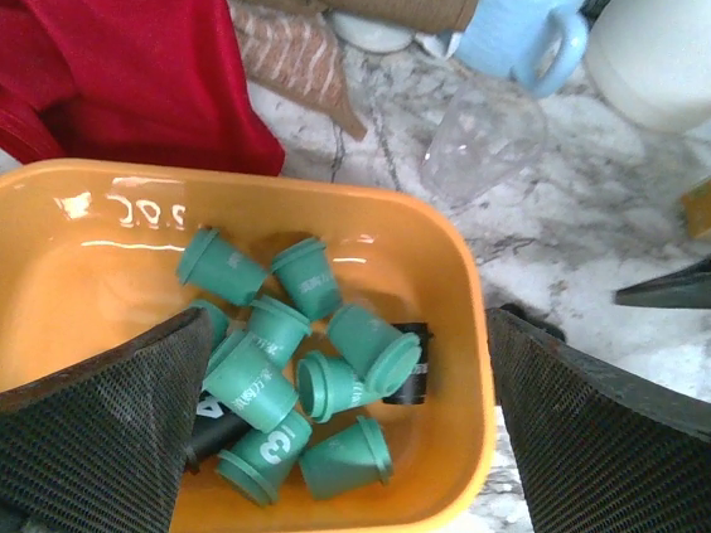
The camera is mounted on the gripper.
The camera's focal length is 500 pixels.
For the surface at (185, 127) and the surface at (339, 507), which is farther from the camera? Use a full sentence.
Given the surface at (185, 127) and the surface at (339, 507), the farther one from the lens is the surface at (185, 127).
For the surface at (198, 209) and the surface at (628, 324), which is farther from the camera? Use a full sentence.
Given the surface at (198, 209) and the surface at (628, 324), the farther one from the lens is the surface at (628, 324).
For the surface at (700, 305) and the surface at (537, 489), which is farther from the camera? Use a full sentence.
Given the surface at (700, 305) and the surface at (537, 489), the farther one from the lens is the surface at (700, 305).
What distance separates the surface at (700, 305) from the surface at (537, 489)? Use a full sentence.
A string stretched from the surface at (700, 305) to the surface at (537, 489) would measure 19 centimetres.
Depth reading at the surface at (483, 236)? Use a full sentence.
From the viewpoint of this photo, the surface at (483, 236) is 35 centimetres away.
